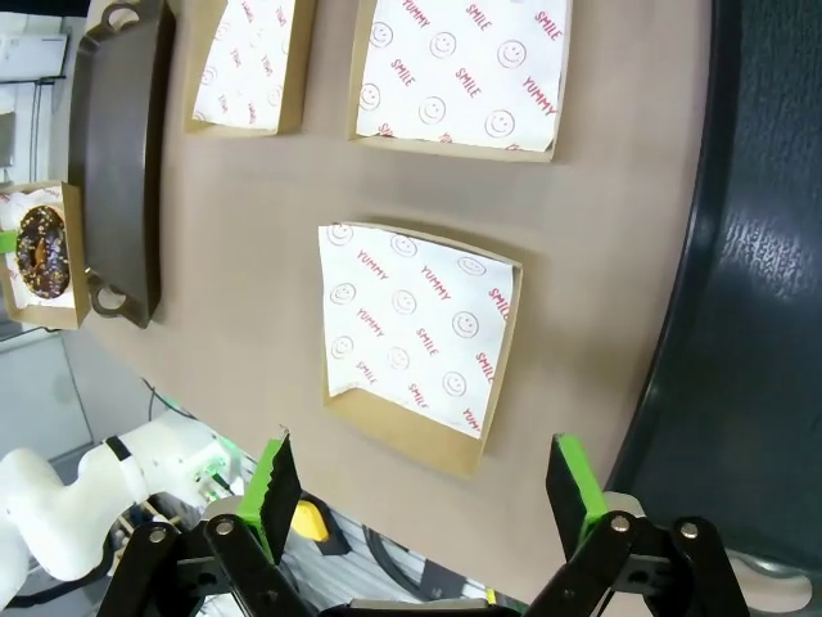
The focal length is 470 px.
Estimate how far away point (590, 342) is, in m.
0.261
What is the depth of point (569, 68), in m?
0.225
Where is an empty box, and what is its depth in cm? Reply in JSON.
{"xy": [418, 339], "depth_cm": 32.0}
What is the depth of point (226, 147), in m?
0.378
